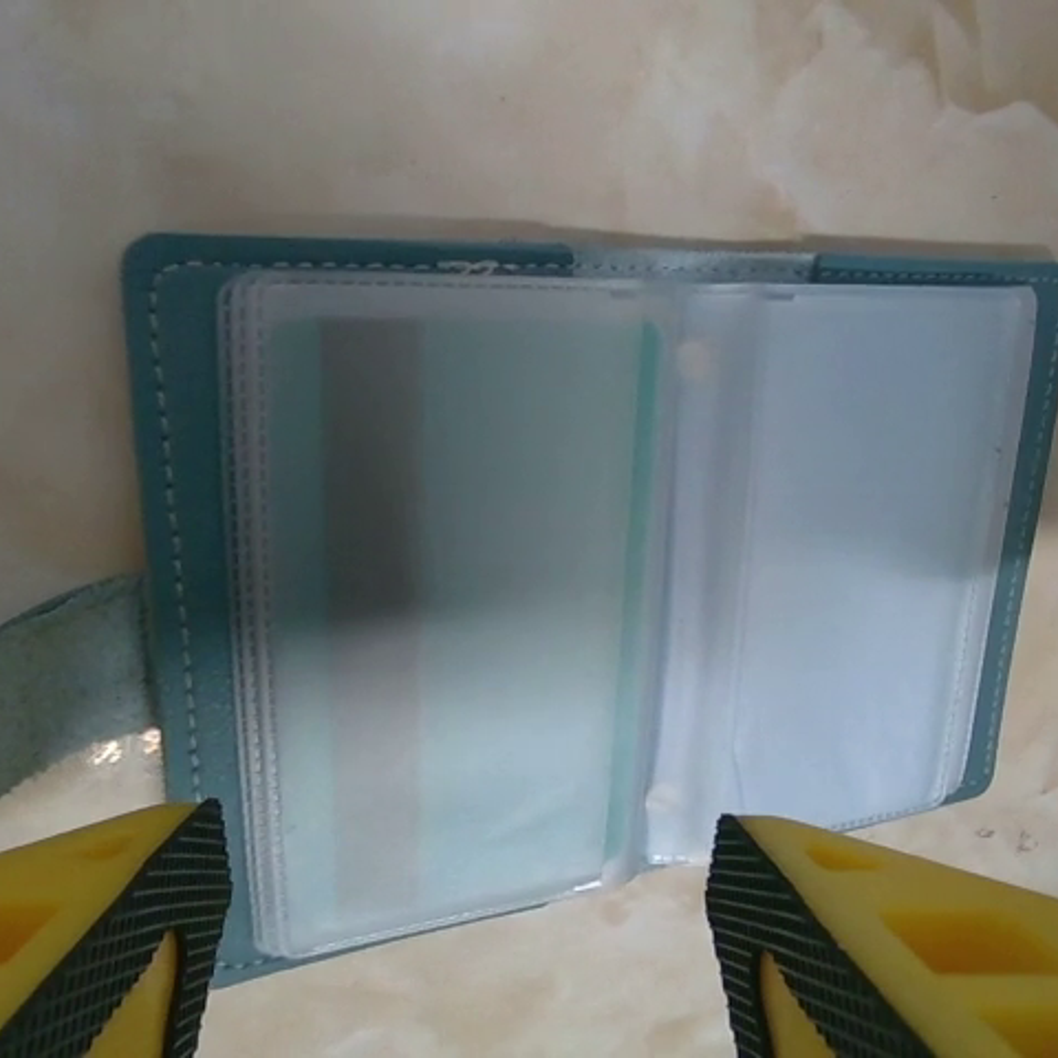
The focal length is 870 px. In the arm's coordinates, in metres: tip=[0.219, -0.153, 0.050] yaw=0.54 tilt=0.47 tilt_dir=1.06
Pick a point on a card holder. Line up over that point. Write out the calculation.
Card holder: at (607, 563)
Spot straight below the gripper: (386, 739)
Error right in the picture ≈ 0.034 m
Error up in the picture ≈ 0.022 m
Picture right, in the arm's axes = (cos(yaw), sin(yaw)) = (cos(0.54), sin(0.54)) = (0.858, 0.514)
Picture up, in the arm's axes = (-sin(yaw), cos(yaw)) = (-0.514, 0.858)
Move = error right * picture right + error up * picture up = 0.034 * (0.858, 0.514) + 0.022 * (-0.514, 0.858) = (0.018, 0.036) m
Goal = tip + move = (0.219, -0.153) + (0.018, 0.036) = (0.237, -0.117) m
Length of the move = sqrt(0.018^2 + 0.036^2) = 0.040 m
Lined up to begin with (within 0.02 m)? 0.040 >= 0.02, so no
